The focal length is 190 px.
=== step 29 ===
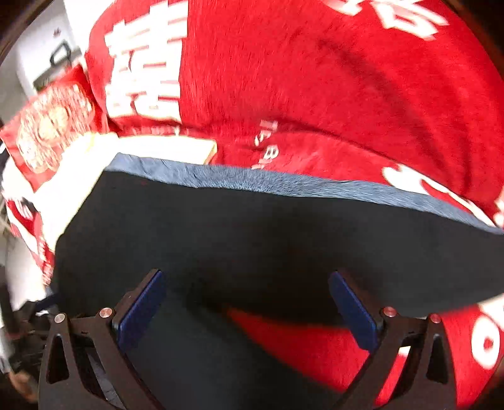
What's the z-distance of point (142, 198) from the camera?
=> The depth at point (142, 198) is 265 millimeters.
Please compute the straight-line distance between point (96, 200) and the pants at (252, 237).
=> The estimated distance from the pants at (252, 237) to point (96, 200) is 302 millimeters.
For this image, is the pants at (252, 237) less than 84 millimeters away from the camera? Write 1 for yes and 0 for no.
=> 0
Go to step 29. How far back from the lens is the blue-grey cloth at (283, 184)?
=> From where the picture was taken, the blue-grey cloth at (283, 184) is about 242 millimeters away.
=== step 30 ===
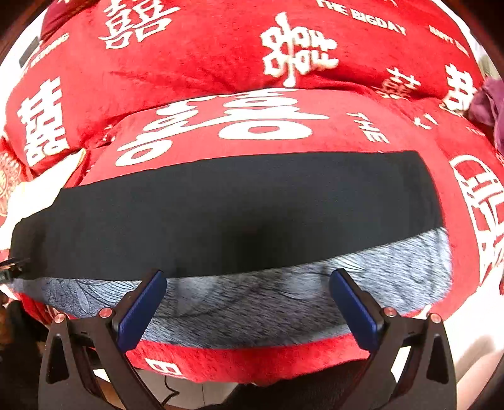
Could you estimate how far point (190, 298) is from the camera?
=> Point (190, 298) has a depth from the camera of 125 millimeters.
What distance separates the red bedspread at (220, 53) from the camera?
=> From the viewpoint of this photo, the red bedspread at (220, 53) is 317 millimeters away.
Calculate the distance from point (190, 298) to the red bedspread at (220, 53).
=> In the real scene, point (190, 298) and the red bedspread at (220, 53) are separated by 458 millimeters, point to point.
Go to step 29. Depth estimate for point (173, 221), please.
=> The picture puts point (173, 221) at a depth of 238 millimeters.
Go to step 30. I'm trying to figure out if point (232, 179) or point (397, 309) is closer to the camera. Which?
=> Of point (232, 179) and point (397, 309), the camera is closer to point (397, 309).
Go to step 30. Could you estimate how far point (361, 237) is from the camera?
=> Judging by eye, point (361, 237) is 126 millimeters from the camera.
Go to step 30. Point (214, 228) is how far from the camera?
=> The picture puts point (214, 228) at a depth of 147 millimeters.
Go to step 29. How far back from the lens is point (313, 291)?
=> Judging by eye, point (313, 291) is 154 millimeters from the camera.
